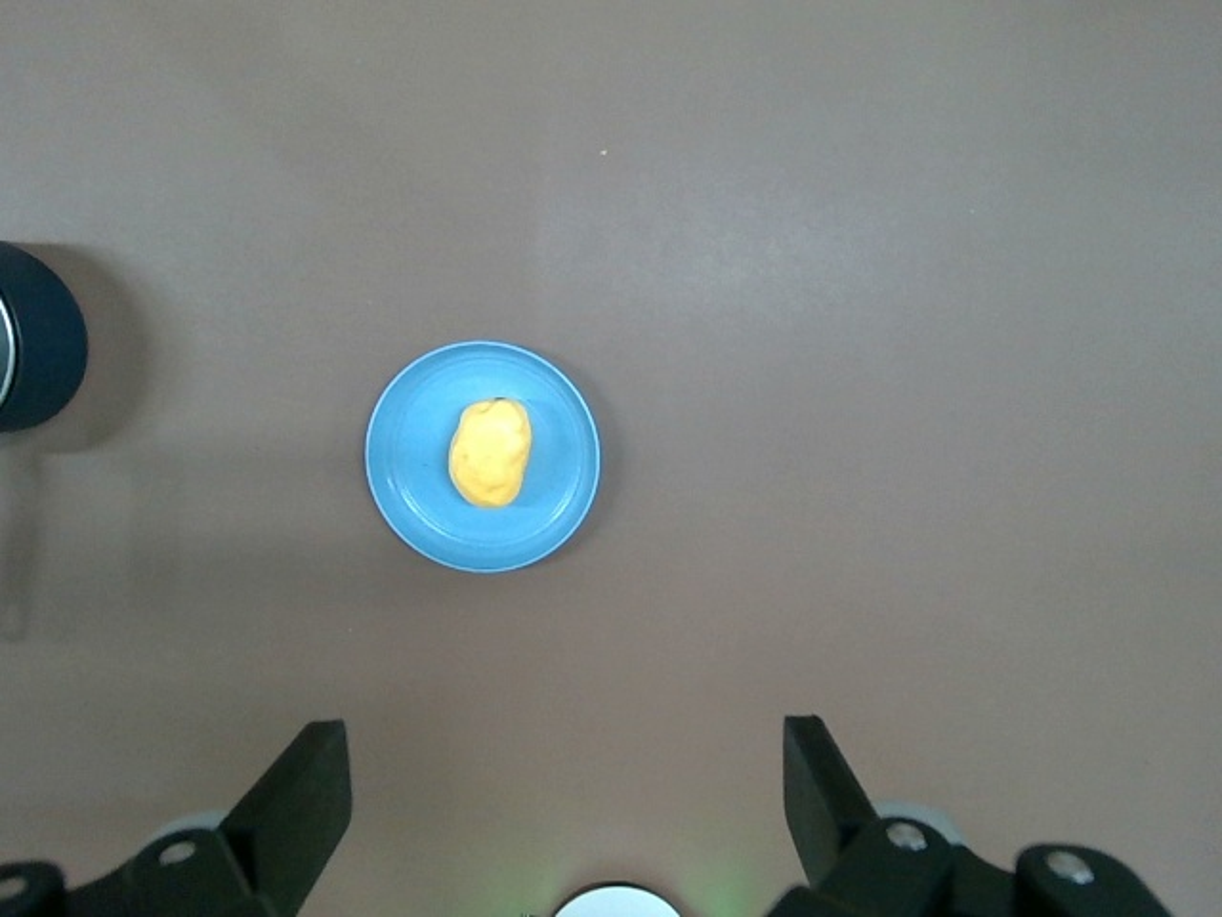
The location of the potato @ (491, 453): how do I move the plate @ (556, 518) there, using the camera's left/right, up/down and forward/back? 1.9 inches left, 2.2 inches up and 1.7 inches back
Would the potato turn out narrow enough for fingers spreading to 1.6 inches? nope
